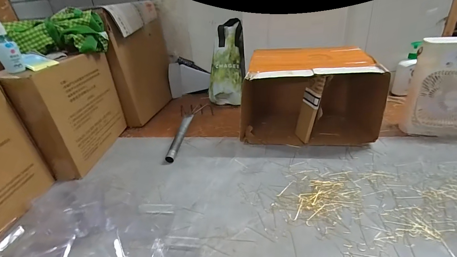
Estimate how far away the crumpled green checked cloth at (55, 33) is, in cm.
63.7
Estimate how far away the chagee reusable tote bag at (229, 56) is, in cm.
93.2
